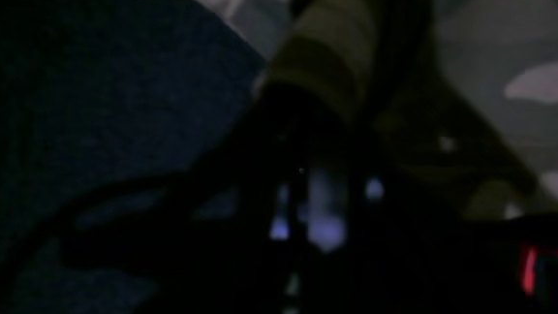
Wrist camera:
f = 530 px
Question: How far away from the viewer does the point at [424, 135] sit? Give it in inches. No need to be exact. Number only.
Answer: 7

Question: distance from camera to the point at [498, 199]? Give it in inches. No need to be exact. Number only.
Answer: 7

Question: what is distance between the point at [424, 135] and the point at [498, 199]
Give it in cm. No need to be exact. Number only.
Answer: 3

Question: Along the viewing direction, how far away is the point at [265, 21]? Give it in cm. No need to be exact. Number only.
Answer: 16

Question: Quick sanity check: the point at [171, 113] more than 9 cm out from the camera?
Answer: yep

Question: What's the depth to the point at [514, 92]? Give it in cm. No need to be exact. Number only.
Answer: 16

